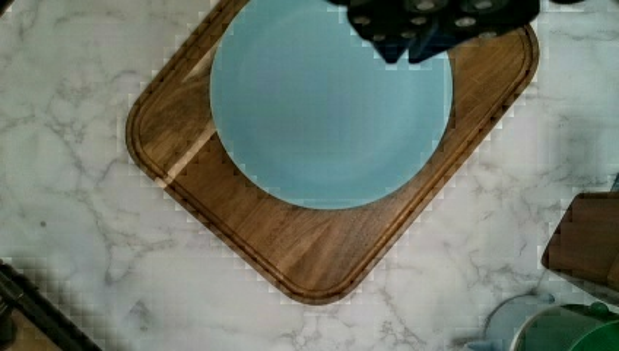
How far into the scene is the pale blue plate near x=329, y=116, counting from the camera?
481 mm

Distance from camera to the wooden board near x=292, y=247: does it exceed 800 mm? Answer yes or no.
No

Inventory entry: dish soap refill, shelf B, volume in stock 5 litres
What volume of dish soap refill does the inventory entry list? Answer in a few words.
5 litres

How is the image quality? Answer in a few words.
Low resolution, with blocky compression artifacts

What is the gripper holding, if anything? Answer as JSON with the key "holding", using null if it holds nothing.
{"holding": null}

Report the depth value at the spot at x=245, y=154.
472 mm

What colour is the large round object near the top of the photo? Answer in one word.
Blue

